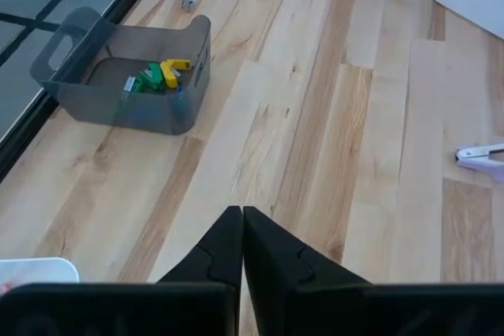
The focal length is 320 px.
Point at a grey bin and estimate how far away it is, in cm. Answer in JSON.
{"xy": [113, 50], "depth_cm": 47.6}
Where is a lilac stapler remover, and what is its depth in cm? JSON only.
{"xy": [474, 159], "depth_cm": 34.0}
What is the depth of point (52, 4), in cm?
207.9
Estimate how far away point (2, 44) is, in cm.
191.0
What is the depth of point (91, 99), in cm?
37.1
